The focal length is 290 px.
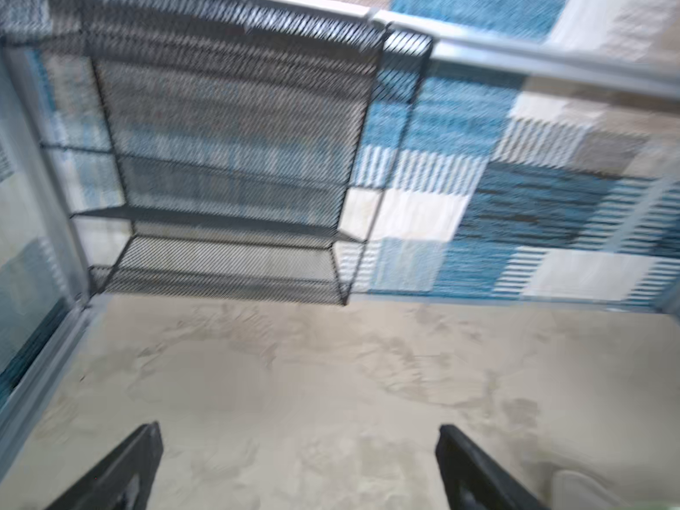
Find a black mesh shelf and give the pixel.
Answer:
(223, 174)

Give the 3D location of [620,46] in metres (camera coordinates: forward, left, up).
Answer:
(0.427, -0.359, 0.254)

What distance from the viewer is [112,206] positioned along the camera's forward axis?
0.38 metres

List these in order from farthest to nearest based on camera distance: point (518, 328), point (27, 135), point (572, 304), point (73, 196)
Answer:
1. point (572, 304)
2. point (518, 328)
3. point (73, 196)
4. point (27, 135)

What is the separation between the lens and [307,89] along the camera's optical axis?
0.35 meters

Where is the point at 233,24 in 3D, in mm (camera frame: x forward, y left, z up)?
(286, 113, 228)

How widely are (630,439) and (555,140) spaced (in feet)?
1.31

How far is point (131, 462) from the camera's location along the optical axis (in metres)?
0.07

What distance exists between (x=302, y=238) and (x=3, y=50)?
402 mm

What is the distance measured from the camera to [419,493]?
33.5cm

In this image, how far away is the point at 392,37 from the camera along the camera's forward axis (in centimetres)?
33.1

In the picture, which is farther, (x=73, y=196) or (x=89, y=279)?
(x=89, y=279)

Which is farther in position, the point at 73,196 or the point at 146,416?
the point at 73,196

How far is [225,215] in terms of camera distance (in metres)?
0.43

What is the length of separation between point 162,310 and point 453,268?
52.7 centimetres

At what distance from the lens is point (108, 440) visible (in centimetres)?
28.5

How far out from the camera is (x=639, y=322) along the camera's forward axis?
27.14 inches

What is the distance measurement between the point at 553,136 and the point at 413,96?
0.25 meters
